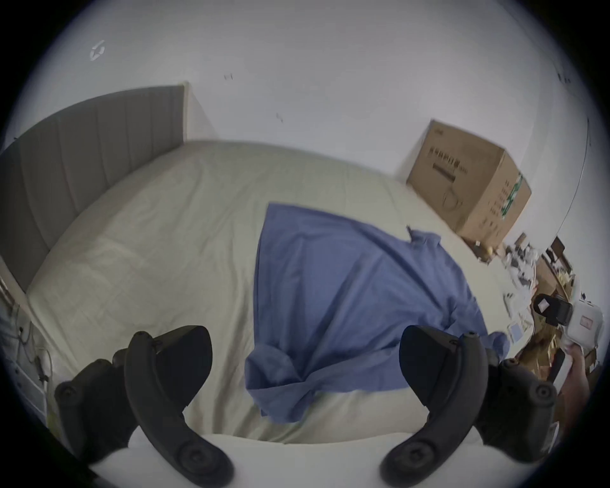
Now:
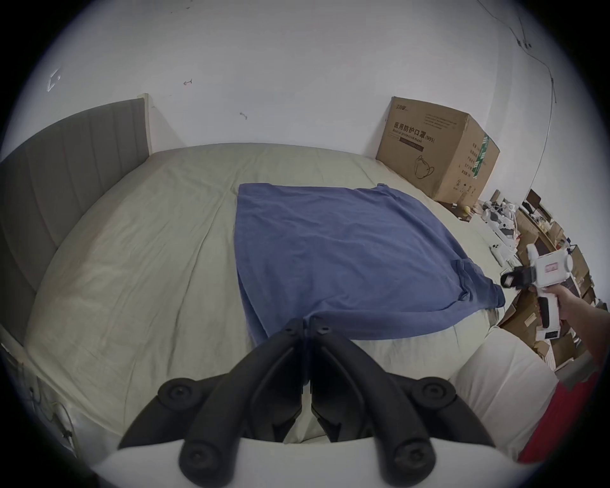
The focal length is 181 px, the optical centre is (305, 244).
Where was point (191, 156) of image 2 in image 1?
[222, 151]
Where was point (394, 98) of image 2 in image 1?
[433, 121]
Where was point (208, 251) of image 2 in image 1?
[214, 253]
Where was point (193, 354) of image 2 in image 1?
hidden
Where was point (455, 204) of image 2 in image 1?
[478, 242]
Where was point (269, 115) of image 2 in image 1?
[305, 122]
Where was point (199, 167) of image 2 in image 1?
[226, 164]
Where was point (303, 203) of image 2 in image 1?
[319, 220]
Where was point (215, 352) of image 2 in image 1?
hidden
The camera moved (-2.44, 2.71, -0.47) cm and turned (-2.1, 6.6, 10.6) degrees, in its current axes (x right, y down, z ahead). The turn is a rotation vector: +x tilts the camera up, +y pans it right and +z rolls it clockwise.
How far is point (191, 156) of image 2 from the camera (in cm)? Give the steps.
In image 1: (222, 151)
Lens distortion: too large to triangulate
Estimated depth ≈ 67.1 cm
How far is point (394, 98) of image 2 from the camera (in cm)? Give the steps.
In image 1: (433, 121)
Lens distortion: too large to triangulate
Estimated depth ≈ 86.6 cm
